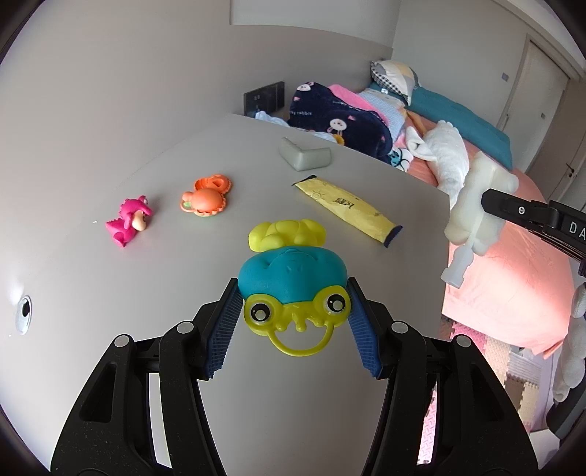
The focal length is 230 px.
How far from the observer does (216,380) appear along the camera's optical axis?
153 millimetres

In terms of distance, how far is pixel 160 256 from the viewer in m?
0.222

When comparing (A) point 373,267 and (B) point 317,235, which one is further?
(A) point 373,267

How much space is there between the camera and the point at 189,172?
314 millimetres

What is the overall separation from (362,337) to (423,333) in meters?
0.163

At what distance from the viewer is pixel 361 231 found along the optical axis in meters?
0.266

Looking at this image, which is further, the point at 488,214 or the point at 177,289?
the point at 177,289

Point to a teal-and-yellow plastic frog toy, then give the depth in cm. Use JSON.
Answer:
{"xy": [293, 282], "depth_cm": 9.8}

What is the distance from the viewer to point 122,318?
0.171m

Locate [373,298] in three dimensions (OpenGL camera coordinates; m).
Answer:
(0.080, -0.066, -0.214)

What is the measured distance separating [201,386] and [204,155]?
33.5 centimetres

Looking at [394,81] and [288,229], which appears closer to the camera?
[288,229]

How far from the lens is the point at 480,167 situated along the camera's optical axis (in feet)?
0.421

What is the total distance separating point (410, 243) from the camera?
0.861 feet

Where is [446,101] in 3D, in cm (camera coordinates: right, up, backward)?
(124.7, 107.8, -130.3)

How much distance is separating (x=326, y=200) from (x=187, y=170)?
0.218 metres

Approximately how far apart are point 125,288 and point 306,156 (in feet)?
0.954

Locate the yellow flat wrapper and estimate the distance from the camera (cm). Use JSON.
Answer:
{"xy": [347, 207], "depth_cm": 26.3}

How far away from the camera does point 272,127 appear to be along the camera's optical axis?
0.417m
